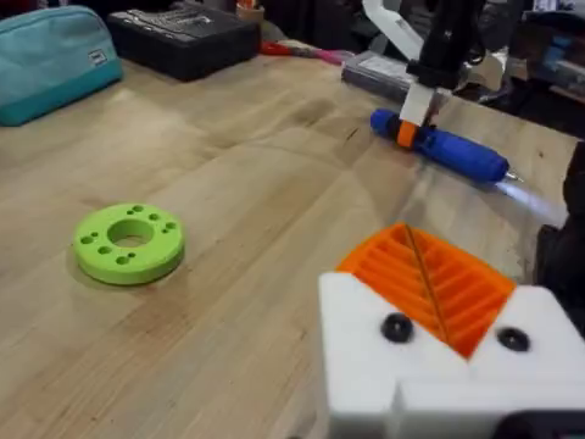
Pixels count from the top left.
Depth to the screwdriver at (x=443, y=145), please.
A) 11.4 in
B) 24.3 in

B

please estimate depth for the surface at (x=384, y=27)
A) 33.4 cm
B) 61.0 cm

B

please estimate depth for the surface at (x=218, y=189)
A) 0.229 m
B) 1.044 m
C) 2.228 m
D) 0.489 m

D

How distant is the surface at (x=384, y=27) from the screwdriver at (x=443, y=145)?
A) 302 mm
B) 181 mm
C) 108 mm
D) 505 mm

B

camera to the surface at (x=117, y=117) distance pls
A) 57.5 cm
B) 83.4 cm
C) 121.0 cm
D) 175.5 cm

A

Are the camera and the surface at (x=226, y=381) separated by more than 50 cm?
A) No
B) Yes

A

